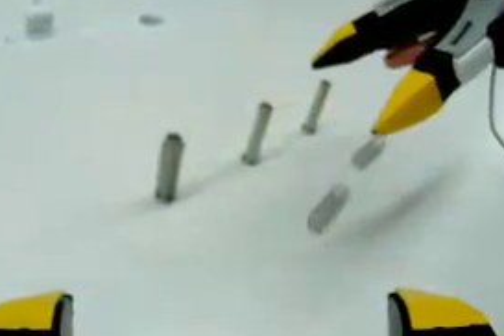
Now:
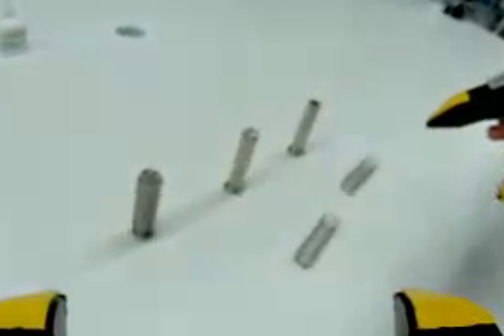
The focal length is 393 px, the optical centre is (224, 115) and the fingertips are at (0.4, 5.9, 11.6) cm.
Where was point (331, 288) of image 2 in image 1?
[345, 261]
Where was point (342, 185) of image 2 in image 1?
[353, 159]
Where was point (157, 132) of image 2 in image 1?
[178, 108]
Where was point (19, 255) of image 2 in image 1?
[44, 220]
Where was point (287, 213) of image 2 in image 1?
[301, 183]
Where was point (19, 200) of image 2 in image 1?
[45, 169]
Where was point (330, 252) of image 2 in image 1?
[343, 223]
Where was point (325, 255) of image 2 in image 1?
[339, 224]
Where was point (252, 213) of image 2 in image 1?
[267, 183]
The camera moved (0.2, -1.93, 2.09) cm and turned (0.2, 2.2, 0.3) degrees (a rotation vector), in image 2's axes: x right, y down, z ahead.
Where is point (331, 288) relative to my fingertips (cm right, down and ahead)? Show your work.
Match in image 1: (345, 261)
Lens distortion: too large to triangulate
Estimated depth ≈ 25.1 cm
Right of the camera ≈ 7.6 cm
Down from the camera ≈ 12.3 cm
From the fingertips = (right, down, depth) - fingertips = (7.6, 12.3, 25.1) - (0.4, 5.9, 11.6) = (7.2, 6.4, 13.5) cm
Would closing now pinch that exact spot? no
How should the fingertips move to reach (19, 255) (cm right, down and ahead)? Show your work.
Match in image 1: (44, 220)
Lens distortion: too large to triangulate
Estimated depth ≈ 21.8 cm
Right of the camera ≈ -13.3 cm
Down from the camera ≈ 9.1 cm
From the fingertips = (right, down, depth) - fingertips = (-13.3, 9.1, 21.8) - (0.4, 5.9, 11.6) = (-13.7, 3.2, 10.2) cm
Would closing now pinch that exact spot? no
